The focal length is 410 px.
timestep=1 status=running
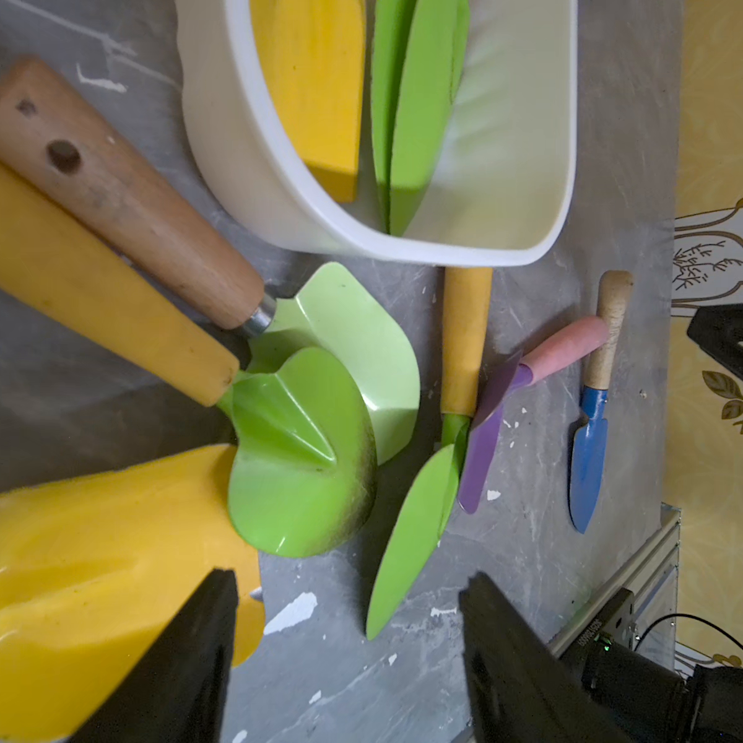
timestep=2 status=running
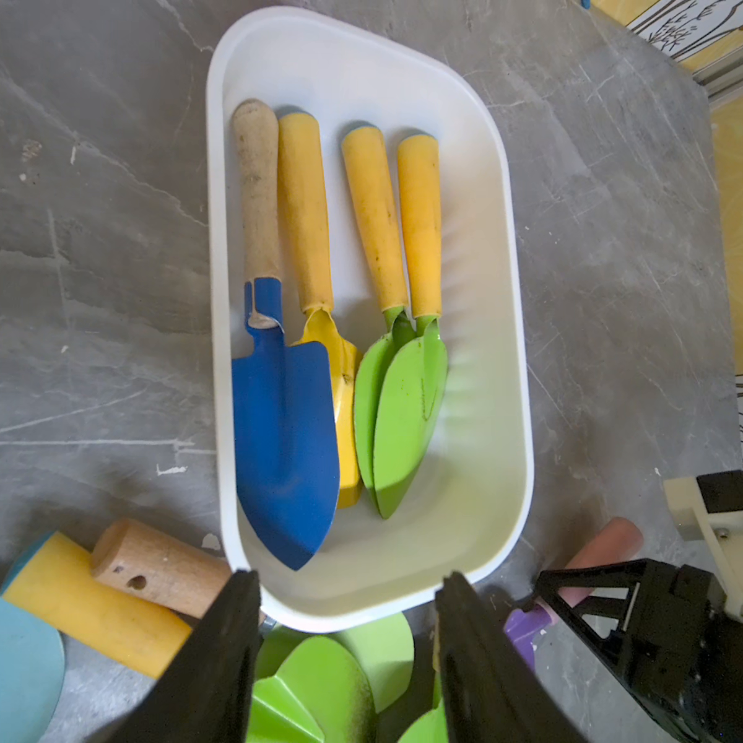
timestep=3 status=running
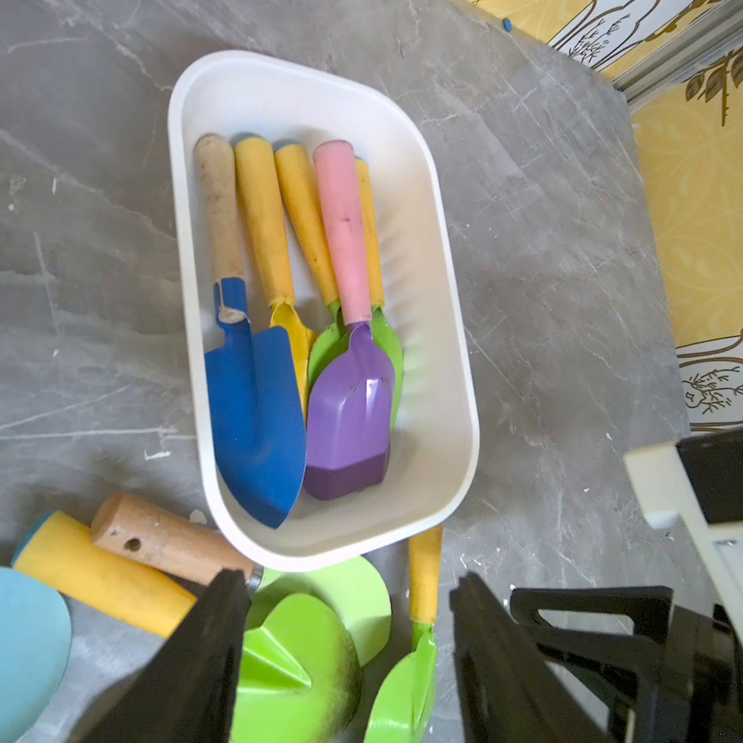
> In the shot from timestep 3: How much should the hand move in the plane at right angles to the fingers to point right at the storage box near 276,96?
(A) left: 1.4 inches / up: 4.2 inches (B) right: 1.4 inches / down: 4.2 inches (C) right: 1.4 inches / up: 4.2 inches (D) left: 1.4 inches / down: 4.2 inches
(A) left: 1.4 inches / up: 4.2 inches
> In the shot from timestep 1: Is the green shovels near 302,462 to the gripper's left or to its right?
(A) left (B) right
(A) left
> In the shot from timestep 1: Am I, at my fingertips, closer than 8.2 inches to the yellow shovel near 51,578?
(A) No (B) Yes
(B) Yes
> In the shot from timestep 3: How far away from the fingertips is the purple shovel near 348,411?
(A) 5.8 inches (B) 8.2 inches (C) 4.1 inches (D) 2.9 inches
(A) 5.8 inches
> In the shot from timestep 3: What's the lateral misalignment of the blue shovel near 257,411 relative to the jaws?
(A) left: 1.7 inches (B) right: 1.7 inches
(A) left: 1.7 inches
